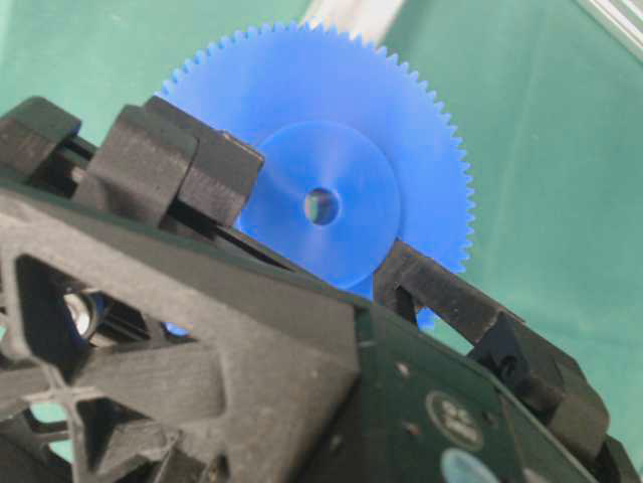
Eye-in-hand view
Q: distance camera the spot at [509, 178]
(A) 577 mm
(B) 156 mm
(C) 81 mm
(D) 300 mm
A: (D)
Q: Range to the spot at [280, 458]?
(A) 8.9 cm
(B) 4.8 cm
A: (A)
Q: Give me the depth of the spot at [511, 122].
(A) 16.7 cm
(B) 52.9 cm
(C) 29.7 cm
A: (C)
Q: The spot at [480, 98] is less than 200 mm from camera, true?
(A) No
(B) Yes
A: (A)
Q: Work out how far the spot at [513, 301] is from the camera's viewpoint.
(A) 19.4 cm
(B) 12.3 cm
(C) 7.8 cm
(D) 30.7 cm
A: (D)
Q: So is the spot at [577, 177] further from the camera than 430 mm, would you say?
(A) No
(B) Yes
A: (A)
